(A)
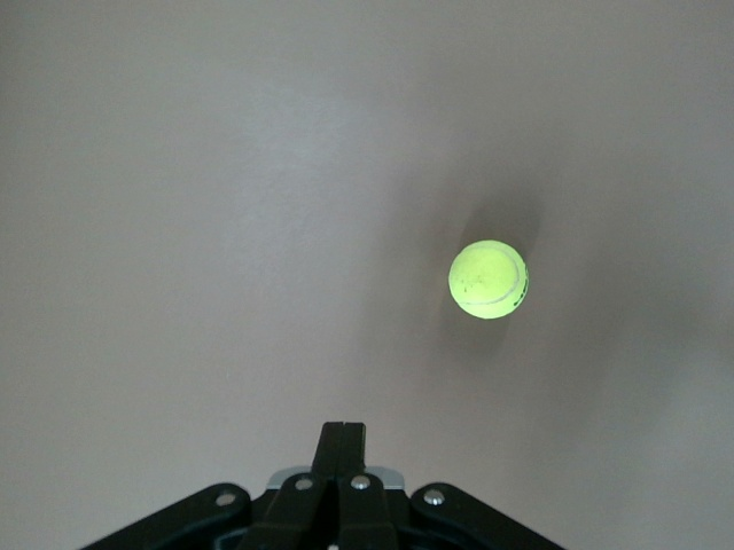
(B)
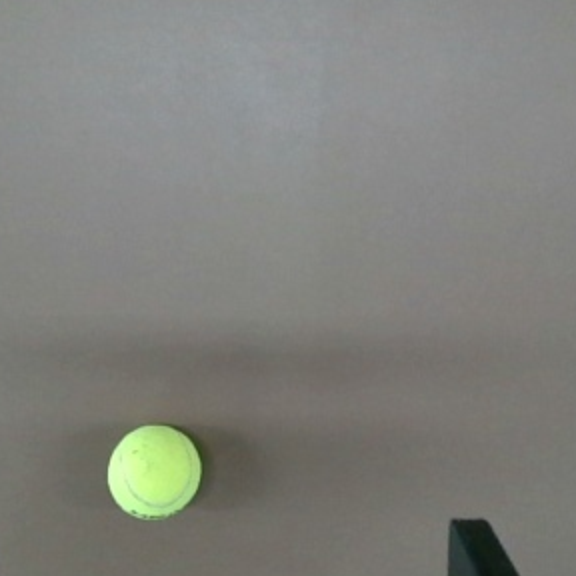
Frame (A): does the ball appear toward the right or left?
right

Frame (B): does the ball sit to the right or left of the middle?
left

